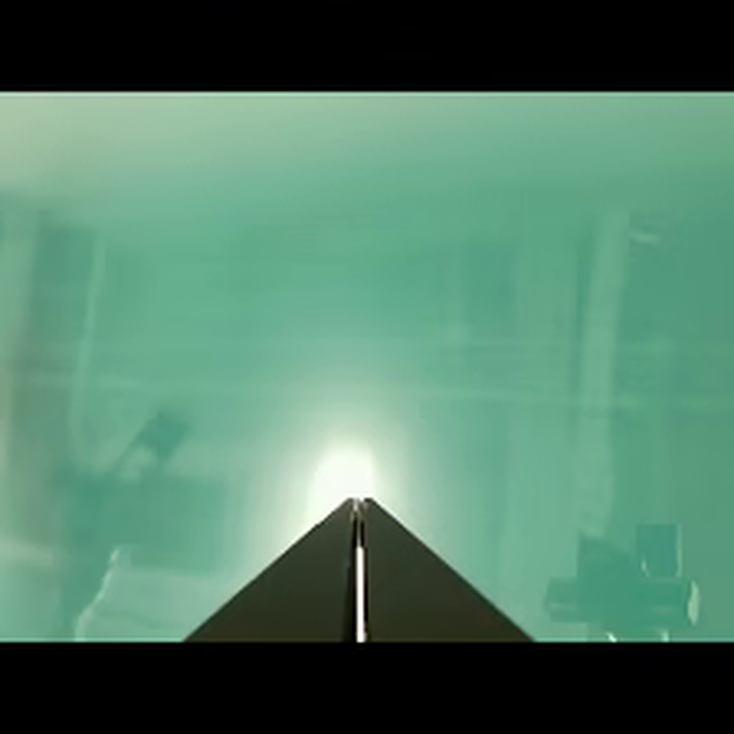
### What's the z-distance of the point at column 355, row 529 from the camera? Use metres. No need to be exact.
0.15 metres, roughly.

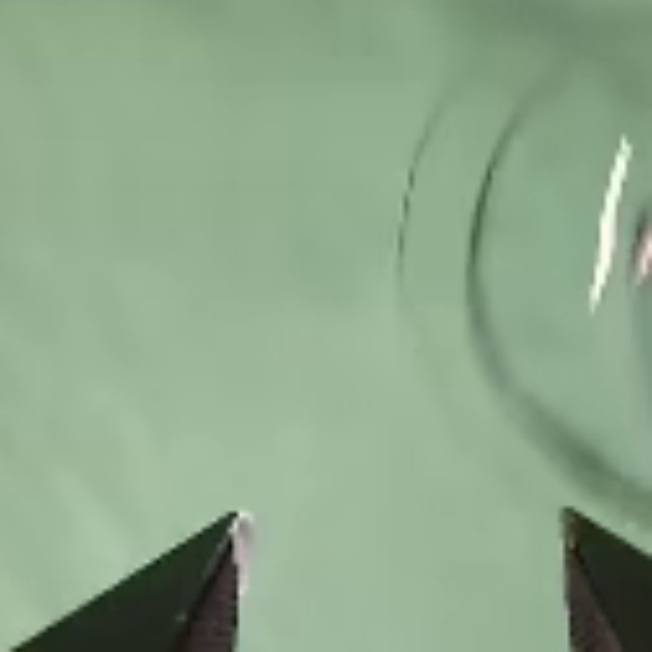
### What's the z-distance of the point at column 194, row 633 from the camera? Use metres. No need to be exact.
0.14 metres, roughly.

